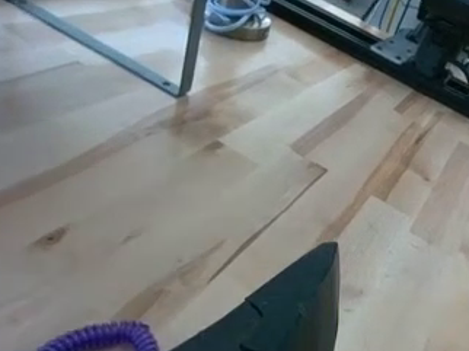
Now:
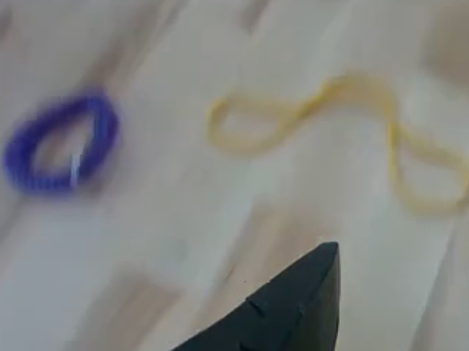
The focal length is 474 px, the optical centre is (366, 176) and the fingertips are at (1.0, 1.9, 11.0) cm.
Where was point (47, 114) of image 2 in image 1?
[85, 333]
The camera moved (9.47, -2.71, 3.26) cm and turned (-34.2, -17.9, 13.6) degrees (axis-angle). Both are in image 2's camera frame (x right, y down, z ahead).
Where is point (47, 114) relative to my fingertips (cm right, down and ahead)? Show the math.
Match in image 1: (85, 333)
Lens distortion: small
Corrected for the turn = (85, 333) rotated by (34.2, 17.9, -13.6) degrees = (273, 78)
Shift in x = 273 - 47 = 226 px
Pixels from centre = 273 - 366 = -93 px
Depth = (focal length × move right - pixels from centre × move ahead) / shift = (474 × 9.47 - (-93) × 3.26) / 226 = (4488.78 - (-303.18)) / 226 = 4791.96 / 226 = 21.2 cm
Right of the camera ≈ -14.5 cm
Down from the camera ≈ -2.8 cm
Offset = (right, down, depth) - fingertips = (-14.5, -2.8, 21.2) - (1.0, 1.9, 11.0) = (-15.5, -4.7, 10.2) cm
Is that point where the fingertips would close? no
